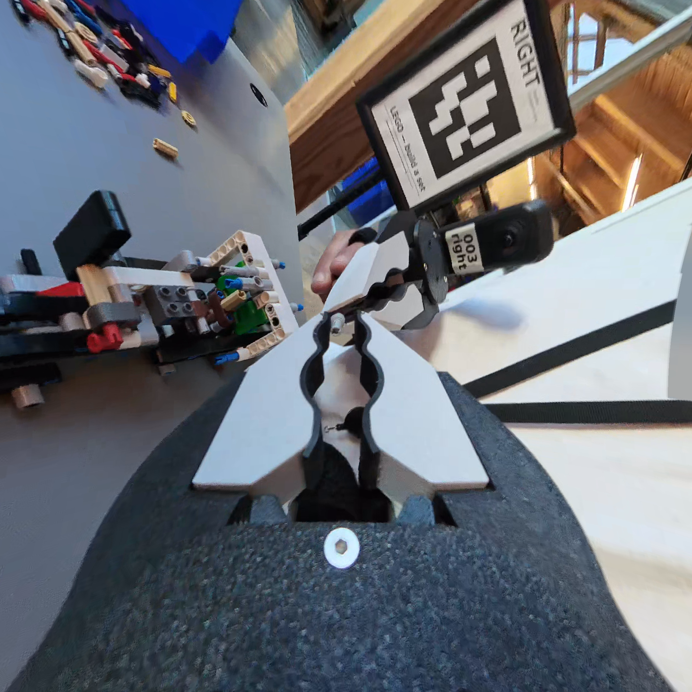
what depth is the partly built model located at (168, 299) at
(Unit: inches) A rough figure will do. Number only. 5
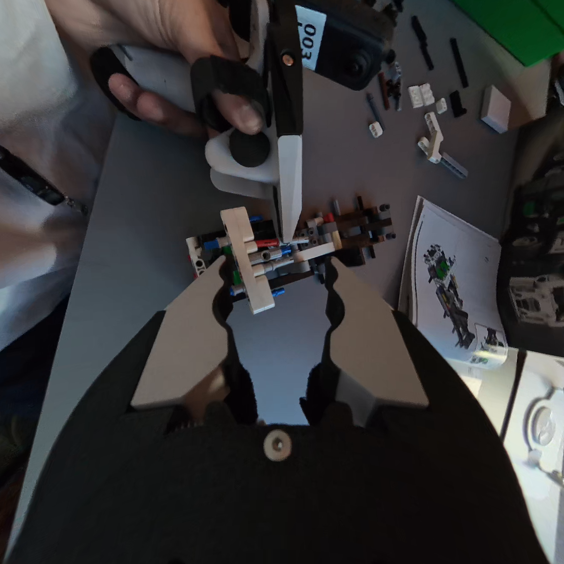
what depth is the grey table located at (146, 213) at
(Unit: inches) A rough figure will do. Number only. 8
